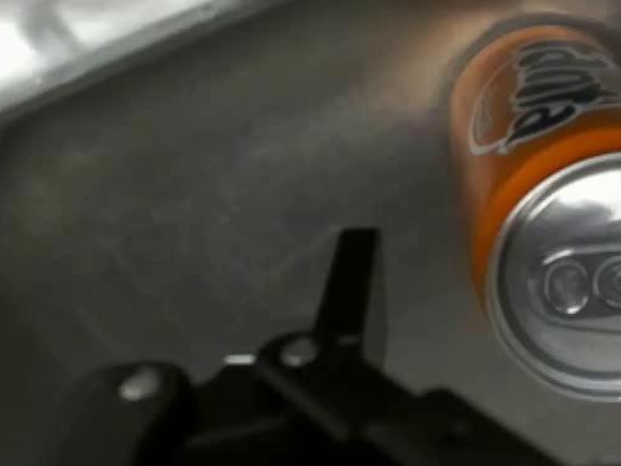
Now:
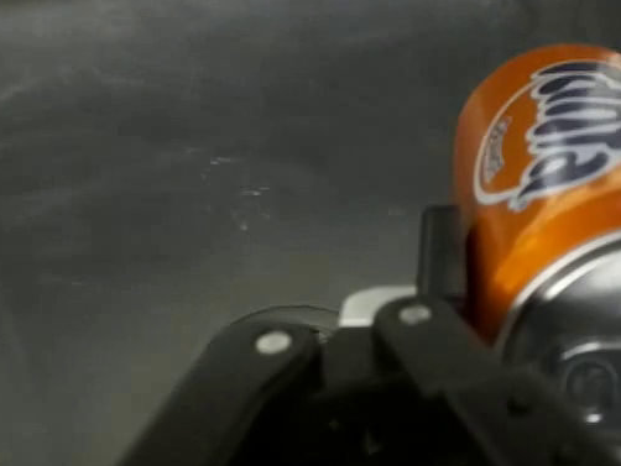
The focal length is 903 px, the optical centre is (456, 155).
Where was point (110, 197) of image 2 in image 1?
[484, 351]
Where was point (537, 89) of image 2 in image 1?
moved
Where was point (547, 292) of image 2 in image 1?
moved
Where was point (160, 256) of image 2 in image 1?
[561, 417]
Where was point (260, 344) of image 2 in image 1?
on the gripper
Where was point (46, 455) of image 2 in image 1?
out of view
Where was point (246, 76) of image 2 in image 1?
out of view
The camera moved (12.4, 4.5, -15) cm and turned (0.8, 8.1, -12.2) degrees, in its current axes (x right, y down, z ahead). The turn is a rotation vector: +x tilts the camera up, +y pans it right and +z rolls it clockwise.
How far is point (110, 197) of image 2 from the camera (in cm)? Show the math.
In image 1: (484, 351)
Lens distortion: small
With the camera's turn undone = (484, 351) rotated by (-0.8, -8.1, 12.2) degrees = (313, 354)
Shift in x = 313 − 110 = 203 px
Pixels from centre = 313 − 456 = -143 px
Depth = (focal length × move right − pixels from centre × move ahead) ÷ shift = (903 × 12.4 − (-143) × (-15)) ÷ 203 = (11197.2 − 2145) ÷ 203 = 9052.2 ÷ 203 = 44.6 cm
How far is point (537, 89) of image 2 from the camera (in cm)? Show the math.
In image 1: it moved, so can't triangulate
Estimated depth ≈ 18.8 cm
